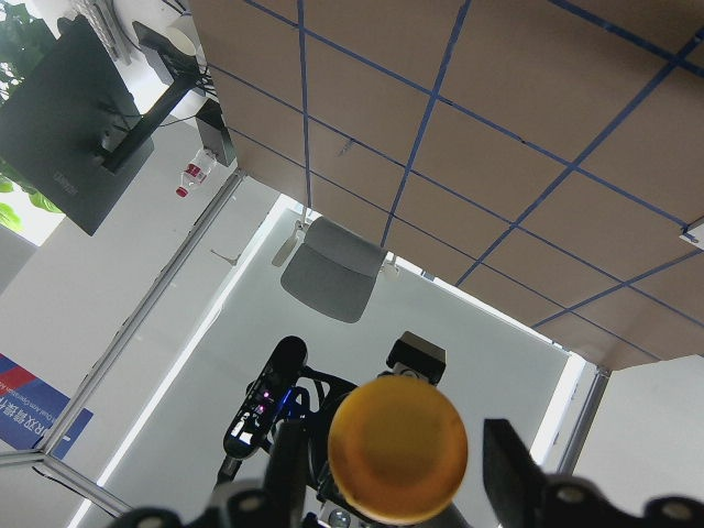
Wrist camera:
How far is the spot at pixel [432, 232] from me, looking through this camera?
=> 122.0 cm
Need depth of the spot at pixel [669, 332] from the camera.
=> 106.9 cm
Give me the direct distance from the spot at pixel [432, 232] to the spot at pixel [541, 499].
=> 112.7 cm
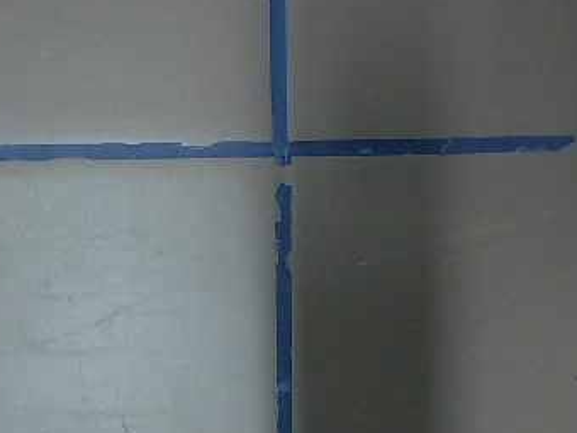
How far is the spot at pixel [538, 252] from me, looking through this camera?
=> 51.9 cm
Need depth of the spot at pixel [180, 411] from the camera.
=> 52.4 cm
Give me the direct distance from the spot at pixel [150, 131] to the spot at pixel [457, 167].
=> 19.5 cm
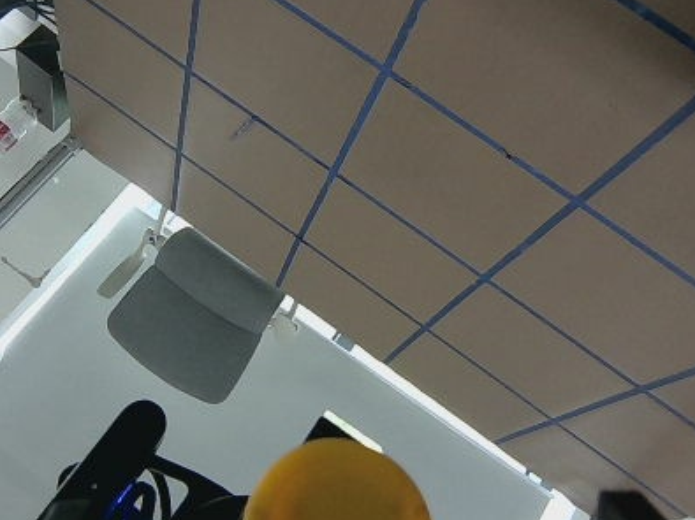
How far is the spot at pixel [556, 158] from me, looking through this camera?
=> 82.4 cm
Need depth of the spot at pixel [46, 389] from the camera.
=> 238.4 cm
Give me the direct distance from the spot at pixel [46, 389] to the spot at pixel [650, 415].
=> 181.6 cm
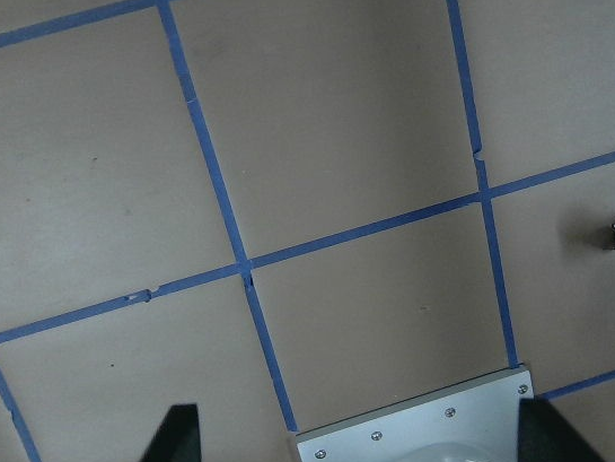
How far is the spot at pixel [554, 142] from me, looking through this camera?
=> 49.8 cm
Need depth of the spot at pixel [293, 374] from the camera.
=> 53.0 cm
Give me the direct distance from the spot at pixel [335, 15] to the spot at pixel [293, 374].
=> 34.1 cm
